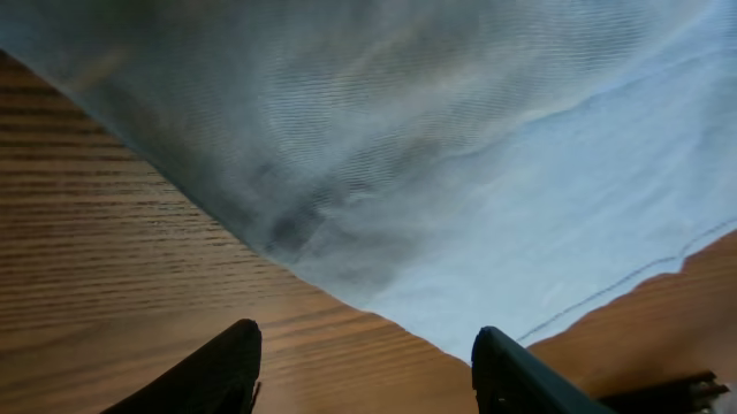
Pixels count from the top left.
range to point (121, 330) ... 12.2 cm
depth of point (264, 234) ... 11.0 cm
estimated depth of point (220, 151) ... 9.0 cm
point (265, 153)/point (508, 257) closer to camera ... point (265, 153)
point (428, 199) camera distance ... 11.7 cm
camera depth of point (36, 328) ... 11.3 cm
